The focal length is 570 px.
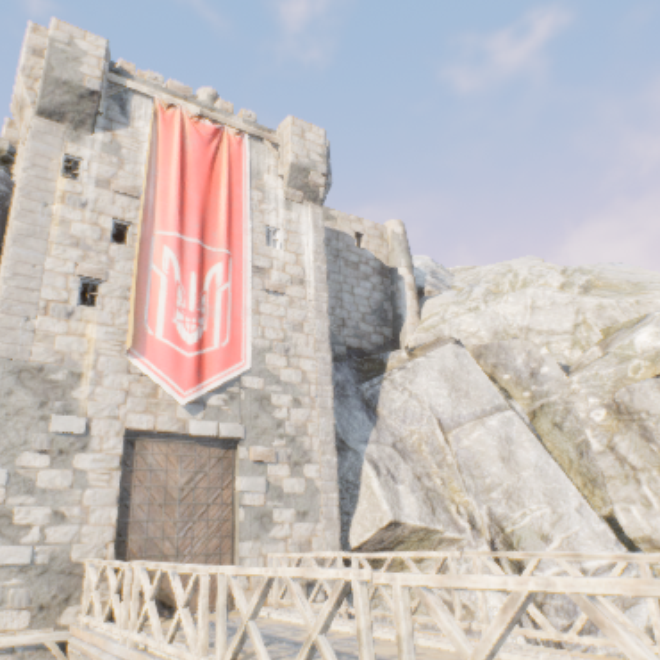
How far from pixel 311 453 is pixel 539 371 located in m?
10.7

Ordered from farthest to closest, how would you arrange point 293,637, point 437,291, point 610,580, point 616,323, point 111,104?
point 437,291 > point 616,323 > point 111,104 > point 293,637 > point 610,580

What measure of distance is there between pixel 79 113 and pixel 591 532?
60.7 feet

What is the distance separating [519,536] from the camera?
1720 centimetres

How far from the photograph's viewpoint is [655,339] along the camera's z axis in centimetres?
2110

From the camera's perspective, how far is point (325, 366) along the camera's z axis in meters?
17.0

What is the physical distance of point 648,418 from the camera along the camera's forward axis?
19285 millimetres

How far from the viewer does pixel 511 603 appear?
11.6 feet

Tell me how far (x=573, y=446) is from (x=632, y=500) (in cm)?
235

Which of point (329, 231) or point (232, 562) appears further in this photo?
point (329, 231)

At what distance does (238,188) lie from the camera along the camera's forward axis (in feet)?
56.1

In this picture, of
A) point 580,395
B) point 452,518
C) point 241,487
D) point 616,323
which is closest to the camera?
point 241,487

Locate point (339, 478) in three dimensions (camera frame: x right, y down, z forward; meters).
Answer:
(0.24, 4.47, 17.51)

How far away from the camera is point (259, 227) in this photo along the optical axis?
56.5 ft

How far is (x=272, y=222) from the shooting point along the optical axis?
17593 millimetres

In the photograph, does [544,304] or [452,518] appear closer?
[452,518]

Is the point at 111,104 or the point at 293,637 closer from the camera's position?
the point at 293,637

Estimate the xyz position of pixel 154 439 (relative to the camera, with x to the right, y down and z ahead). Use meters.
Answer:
(-4.26, 2.61, 13.60)

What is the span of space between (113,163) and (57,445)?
7551 mm

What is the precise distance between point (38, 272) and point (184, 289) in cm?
355

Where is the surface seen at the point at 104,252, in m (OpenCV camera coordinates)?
(-5.73, -1.98, 14.03)

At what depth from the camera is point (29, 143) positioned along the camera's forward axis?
13.7 metres

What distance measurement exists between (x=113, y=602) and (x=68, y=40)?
45.4 ft
